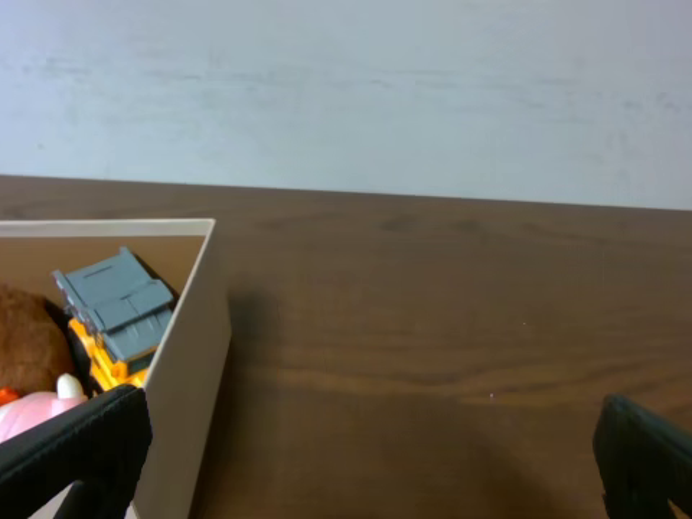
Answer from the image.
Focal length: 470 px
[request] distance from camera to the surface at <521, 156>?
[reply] 22.3 inches
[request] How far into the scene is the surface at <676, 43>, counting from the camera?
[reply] 19.1 inches
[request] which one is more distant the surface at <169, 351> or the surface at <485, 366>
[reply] the surface at <485, 366>
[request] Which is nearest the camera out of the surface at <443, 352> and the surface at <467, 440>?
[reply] the surface at <467, 440>
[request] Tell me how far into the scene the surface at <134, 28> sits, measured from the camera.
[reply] 20.6 inches
